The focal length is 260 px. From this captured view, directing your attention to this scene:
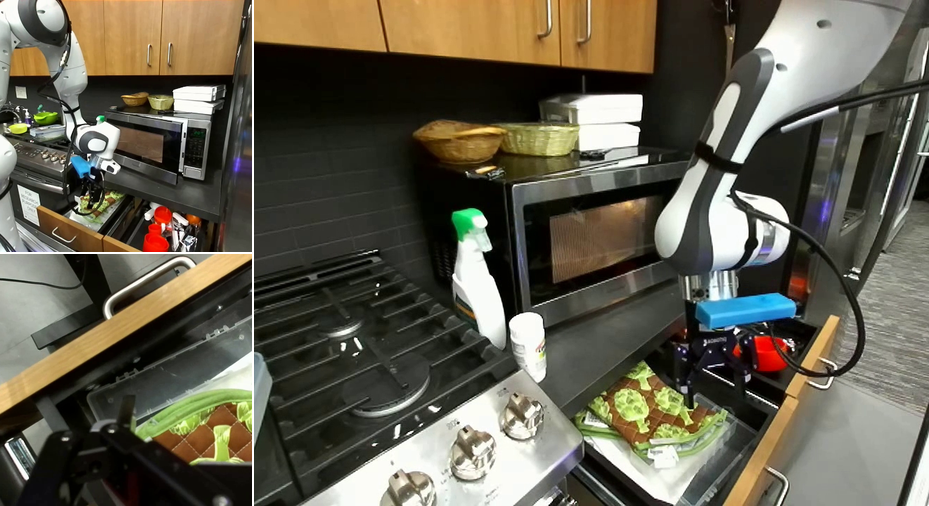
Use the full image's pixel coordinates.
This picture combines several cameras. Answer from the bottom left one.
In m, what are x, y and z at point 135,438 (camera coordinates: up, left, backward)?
(-0.024, -0.004, -0.107)

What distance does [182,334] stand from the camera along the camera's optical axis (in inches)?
10.06

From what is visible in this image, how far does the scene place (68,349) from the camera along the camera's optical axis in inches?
7.84

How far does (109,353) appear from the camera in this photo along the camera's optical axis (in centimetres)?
21.1

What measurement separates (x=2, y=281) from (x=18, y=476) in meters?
1.01

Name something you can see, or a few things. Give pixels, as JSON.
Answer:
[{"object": "clear plastic tray", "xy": [176, 362]}]

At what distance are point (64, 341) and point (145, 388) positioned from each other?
0.82 meters

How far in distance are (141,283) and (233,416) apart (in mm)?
149

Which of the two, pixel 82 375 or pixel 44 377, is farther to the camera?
pixel 82 375

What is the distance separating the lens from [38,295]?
105.4 centimetres

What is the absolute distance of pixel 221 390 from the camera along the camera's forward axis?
0.22m

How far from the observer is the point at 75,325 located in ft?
3.14

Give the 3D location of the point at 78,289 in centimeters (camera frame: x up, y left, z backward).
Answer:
(35.2, 18.0, -103.2)

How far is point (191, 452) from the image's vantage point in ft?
0.69

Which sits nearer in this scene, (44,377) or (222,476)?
(222,476)

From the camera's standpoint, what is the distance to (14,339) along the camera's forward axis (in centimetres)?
105.8

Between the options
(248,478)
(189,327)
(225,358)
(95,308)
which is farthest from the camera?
(95,308)

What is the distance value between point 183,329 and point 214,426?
0.09 meters
